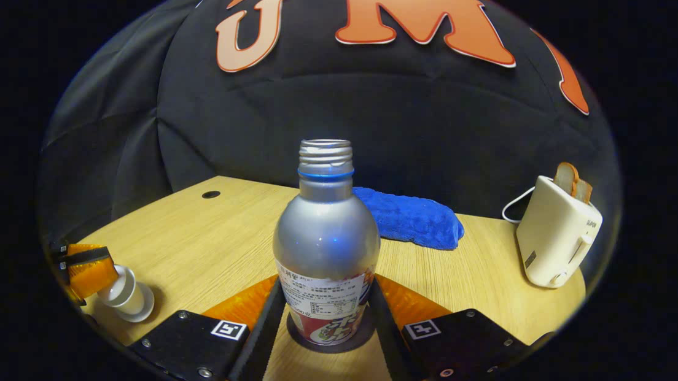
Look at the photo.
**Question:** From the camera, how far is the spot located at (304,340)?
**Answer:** about 118 mm

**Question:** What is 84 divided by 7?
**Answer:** 84 divided by 7 is 12.

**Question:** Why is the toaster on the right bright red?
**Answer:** The toaster on the right isn't red; it is white or cream.

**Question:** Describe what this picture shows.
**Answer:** A silver bottle with a label stands between a gripper's black and orange fingers on a light table, with a folded blue cloth, a toaster holding bread and a white cup-like object around it, and a dark fabric backdrop with orange letters behind.

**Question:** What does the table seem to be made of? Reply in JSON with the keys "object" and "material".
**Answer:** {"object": "table", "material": "wood"}

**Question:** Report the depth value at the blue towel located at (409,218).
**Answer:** about 285 mm

